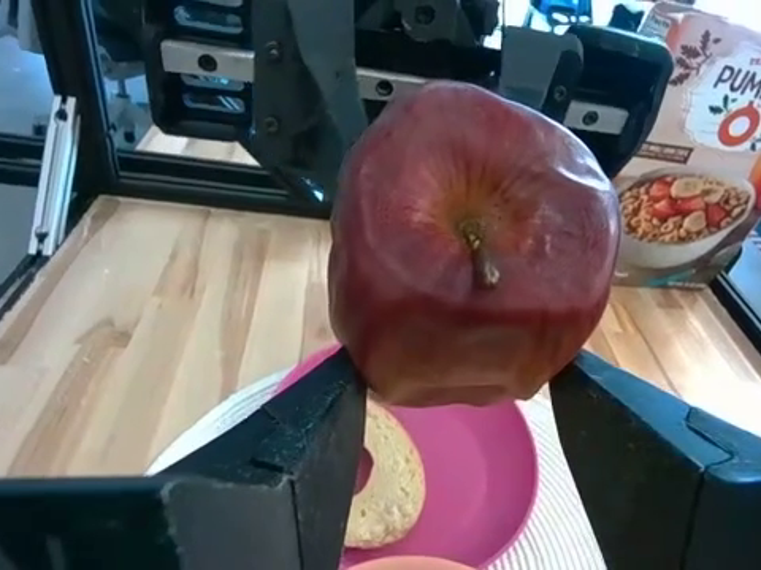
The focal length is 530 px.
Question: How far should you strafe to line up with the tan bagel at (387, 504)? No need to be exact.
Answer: 3 cm to the left.

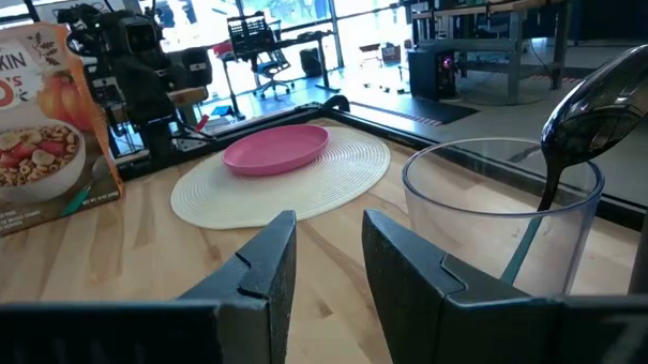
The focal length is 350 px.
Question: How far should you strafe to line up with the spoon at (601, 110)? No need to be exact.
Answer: 14 cm to the right.

